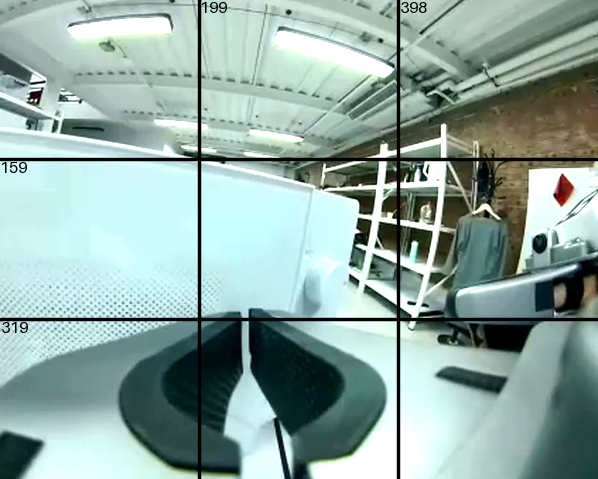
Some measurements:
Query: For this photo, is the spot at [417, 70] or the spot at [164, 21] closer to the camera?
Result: the spot at [164, 21]
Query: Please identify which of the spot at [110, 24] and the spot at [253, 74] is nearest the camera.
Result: the spot at [110, 24]
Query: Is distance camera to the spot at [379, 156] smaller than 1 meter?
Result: nope
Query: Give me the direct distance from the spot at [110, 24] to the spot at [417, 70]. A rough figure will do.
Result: 3.4 meters
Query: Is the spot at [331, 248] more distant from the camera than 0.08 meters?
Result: yep
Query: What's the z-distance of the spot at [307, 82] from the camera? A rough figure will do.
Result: 2.8 meters
